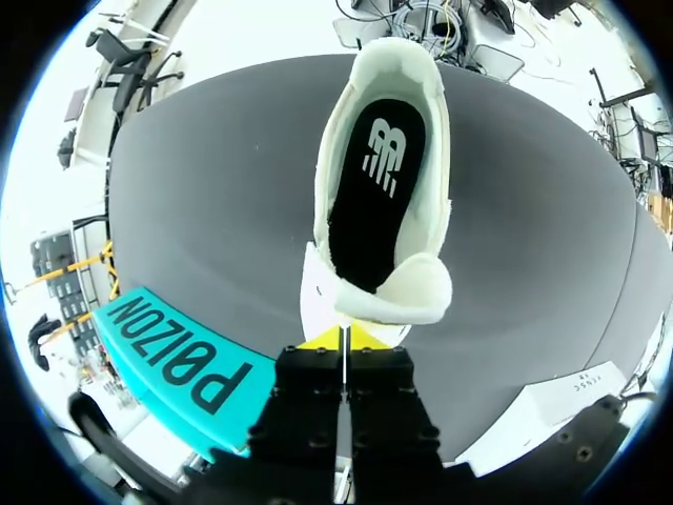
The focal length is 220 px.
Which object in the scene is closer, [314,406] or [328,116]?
[314,406]

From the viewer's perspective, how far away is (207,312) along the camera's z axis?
0.972 feet

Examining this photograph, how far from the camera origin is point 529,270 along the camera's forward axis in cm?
18.5

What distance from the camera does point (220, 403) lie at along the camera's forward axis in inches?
7.20

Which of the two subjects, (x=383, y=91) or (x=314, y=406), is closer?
(x=314, y=406)

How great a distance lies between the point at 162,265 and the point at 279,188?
28.8 centimetres

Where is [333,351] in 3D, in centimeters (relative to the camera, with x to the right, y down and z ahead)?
(-0.3, 4.2, 8.3)

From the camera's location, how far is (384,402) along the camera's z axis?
62 mm

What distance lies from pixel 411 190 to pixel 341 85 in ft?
0.47

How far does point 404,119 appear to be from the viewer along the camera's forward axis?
0.14 meters

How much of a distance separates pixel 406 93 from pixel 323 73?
0.13m

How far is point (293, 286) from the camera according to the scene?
0.25 m

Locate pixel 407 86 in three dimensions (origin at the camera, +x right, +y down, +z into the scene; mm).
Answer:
(43, -104, 111)

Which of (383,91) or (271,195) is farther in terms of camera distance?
(271,195)

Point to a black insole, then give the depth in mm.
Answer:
(379, 179), 162 mm

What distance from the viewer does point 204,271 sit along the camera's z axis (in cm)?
27.9

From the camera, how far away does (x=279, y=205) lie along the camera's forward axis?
0.759 ft

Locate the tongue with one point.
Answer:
[405,295]

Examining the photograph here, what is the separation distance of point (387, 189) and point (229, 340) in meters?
0.31
